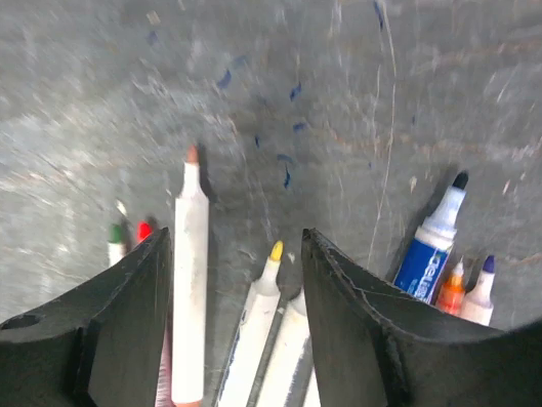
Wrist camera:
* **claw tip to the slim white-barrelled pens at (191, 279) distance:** 4 cm
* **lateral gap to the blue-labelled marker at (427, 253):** right: 7 cm
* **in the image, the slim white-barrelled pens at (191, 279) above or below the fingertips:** below
